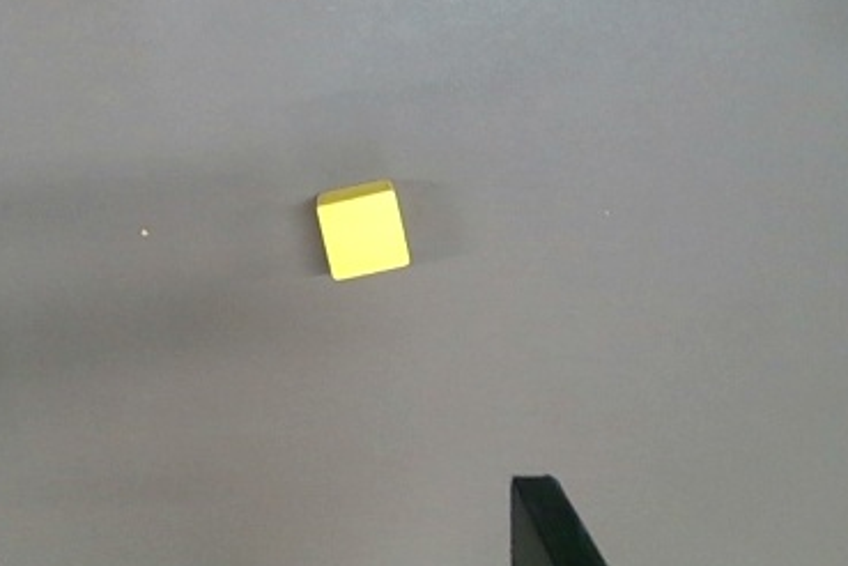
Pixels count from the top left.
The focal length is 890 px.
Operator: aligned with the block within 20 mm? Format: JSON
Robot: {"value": false}
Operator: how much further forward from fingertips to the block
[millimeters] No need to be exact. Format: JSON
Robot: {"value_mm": 394}
